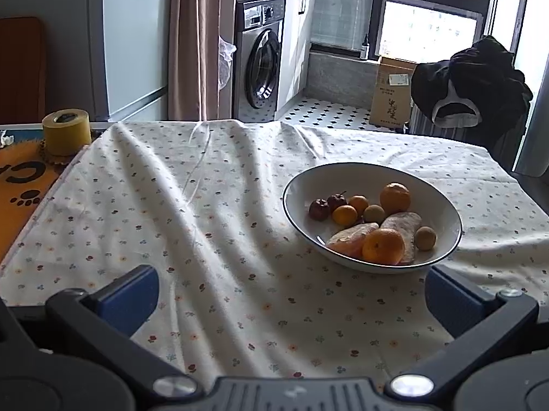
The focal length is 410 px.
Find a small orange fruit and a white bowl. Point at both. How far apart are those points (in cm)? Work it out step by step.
Small orange fruit: at (384, 244), depth ≈ 38.3 cm
White bowl: at (359, 178), depth ≈ 52.2 cm
Offset in the image plane ≈ 6.2 cm
Depth offset = 52.2 − 38.3 = 13.9 cm
Total distance = √(offset in the image plane² + depth offset²) = √(6.2² + 13.9²) = 15.2 cm
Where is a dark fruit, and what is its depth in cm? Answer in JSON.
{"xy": [320, 210], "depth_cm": 46.3}
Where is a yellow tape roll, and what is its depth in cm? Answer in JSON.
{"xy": [66, 129], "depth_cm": 54.6}
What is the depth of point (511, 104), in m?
1.241
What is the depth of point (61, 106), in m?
1.071
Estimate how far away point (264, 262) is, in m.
0.406
